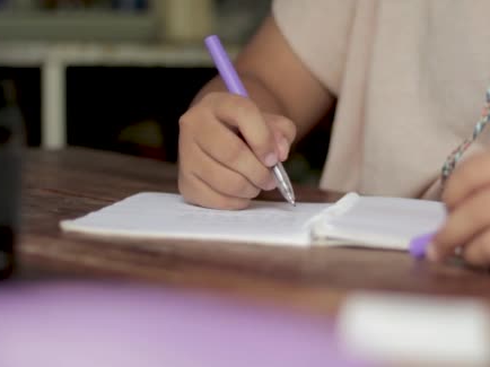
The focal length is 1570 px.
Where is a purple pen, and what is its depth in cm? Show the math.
Location: (243, 92)
Edges: (209, 37), (292, 204)
Apparent size = √((292 - 209)² + (204 - 37)²) = 186 px
True size ≈ 14.2 cm
Distance from the camera = focal length × true size / apparent size = 1570 × 14.2 / 186 = 119.9 cm
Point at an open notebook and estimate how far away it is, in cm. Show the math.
Location: (268, 223)
Edges: (61, 223), (440, 223)
Apparent size = 440 - 61 = 379 px
True size ≈ 24.6 cm
Distance from the camera = focal length × true size / apparent size = 1570 × 24.6 / 379 = 101.9 cm
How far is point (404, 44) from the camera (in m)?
1.35
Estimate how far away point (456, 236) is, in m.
0.89
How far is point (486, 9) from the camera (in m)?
1.29
